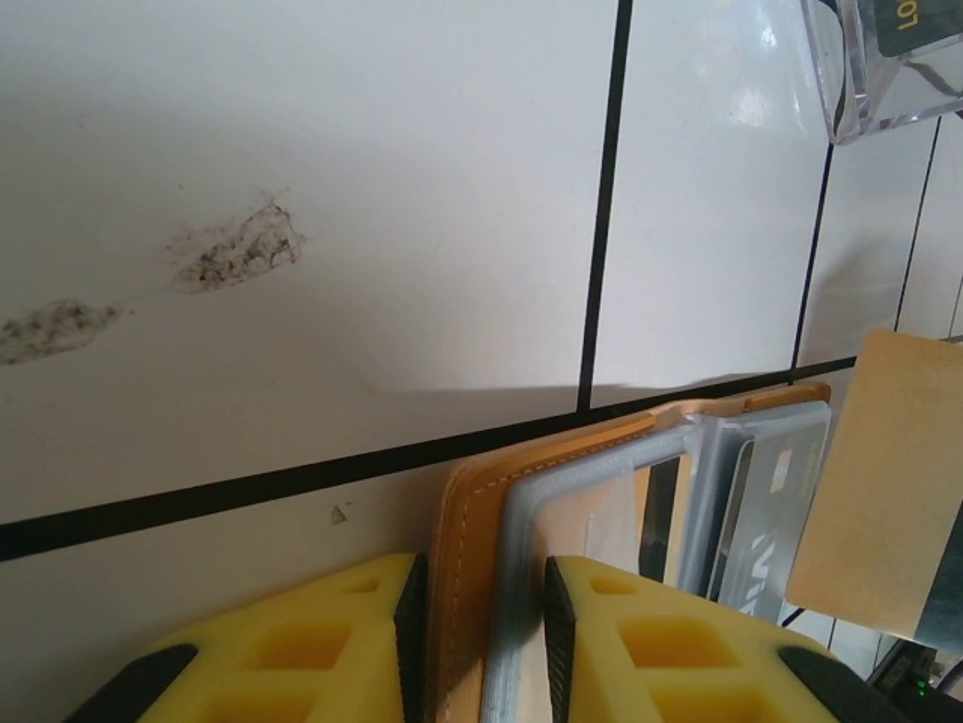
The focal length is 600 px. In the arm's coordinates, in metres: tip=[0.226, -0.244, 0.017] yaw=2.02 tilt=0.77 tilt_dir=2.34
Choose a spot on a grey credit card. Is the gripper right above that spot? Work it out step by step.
Grey credit card: at (777, 470)
Going straight down, the gripper lands at: (487, 581)
Offset right in the image ≈ 0.097 m
Offset up in the image ≈ -0.008 m (measured parallel to the ground, though from here the point appears above the landing spot)
Image right, in the arm's axes = (cos(yaw), sin(yaw)) = (cos(2.02), sin(2.02)) = (-0.434, 0.901)
Image up, in the arm's axes = (-sin(yaw), cos(yaw)) = (-0.901, -0.434)
Move = offset right × image right + offset up × image up = 0.097 × (-0.434, 0.901) + (-0.008) × (-0.901, -0.434) = (-0.035, 0.091) m
New position = tip + move = (0.226, -0.244) + (-0.035, 0.091) = (0.191, -0.153) m
Distance to move = √((-0.035)² + 0.091²) = 0.097 m
Lined up (within 0.02 m)? 0.097 ≥ 0.02, so no
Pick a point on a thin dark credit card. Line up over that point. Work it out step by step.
Thin dark credit card: at (918, 29)
Going straight down, the gripper lands at: (487, 581)
Offset right in the image ≈ 0.137 m
Offset up in the image ≈ 0.103 m
Image right, in the arm's axes = (cos(yaw), sin(yaw)) = (cos(2.02), sin(2.02)) = (-0.434, 0.901)
Image up, in the arm's axes = (-sin(yaw), cos(yaw)) = (-0.901, -0.434)
Move = offset right × image right + offset up × image up = 0.137 × (-0.434, 0.901) + 0.103 × (-0.901, -0.434) = (-0.152, 0.079) m
New position = tip + move = (0.226, -0.244) + (-0.152, 0.079) = (0.074, -0.165) m
Distance to move = √((-0.152)² + 0.079²) = 0.171 m
Lined up already (within 0.02 m)? 0.171 ≥ 0.02, so no
